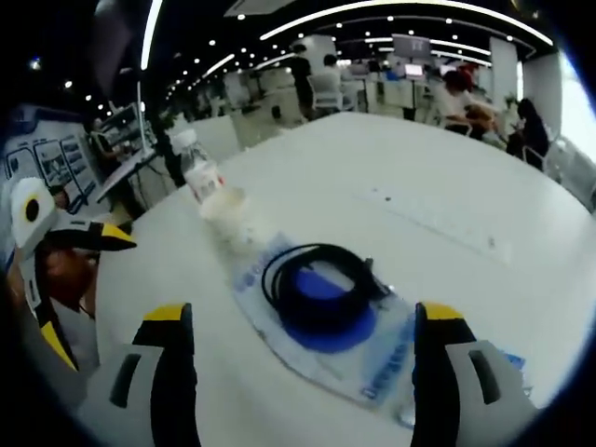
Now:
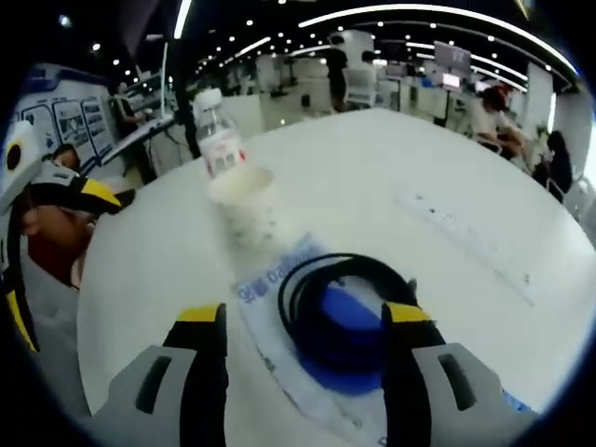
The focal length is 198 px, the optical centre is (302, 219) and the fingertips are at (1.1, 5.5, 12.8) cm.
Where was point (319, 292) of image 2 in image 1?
[292, 276]
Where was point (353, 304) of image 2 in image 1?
[321, 282]
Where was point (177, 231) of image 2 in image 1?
[176, 249]
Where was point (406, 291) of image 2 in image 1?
[363, 268]
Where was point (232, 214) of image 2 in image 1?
[220, 226]
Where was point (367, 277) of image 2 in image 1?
[331, 261]
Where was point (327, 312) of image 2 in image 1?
[301, 290]
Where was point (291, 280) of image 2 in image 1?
[270, 270]
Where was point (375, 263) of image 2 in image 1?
[337, 248]
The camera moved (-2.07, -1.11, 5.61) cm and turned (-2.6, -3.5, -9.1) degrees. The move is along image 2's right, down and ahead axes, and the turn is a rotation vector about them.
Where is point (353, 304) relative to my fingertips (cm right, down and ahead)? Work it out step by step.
Match in image 1: (321, 282)
Lens distortion: too large to triangulate
Estimated depth ≈ 15.4 cm
Right of the camera ≈ 4.4 cm
Down from the camera ≈ 7.3 cm
From the fingertips = (right, down, depth) − fingertips = (4.4, 7.3, 15.4) − (1.1, 5.5, 12.8) = (3.3, 1.8, 2.6) cm
Is that point where the fingertips would close? no
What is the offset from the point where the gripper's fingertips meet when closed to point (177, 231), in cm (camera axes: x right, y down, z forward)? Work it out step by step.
Match in image 1: (176, 249)
Lens distortion: too large to triangulate
Estimated depth ≈ 26.0 cm
Right of the camera ≈ -19.2 cm
Down from the camera ≈ 1.8 cm
From the fingertips = (right, down, depth) − fingertips = (-19.2, 1.8, 26.0) − (1.1, 5.5, 12.8) = (-20.3, -3.7, 13.2) cm
Is that point where the fingertips would close? no
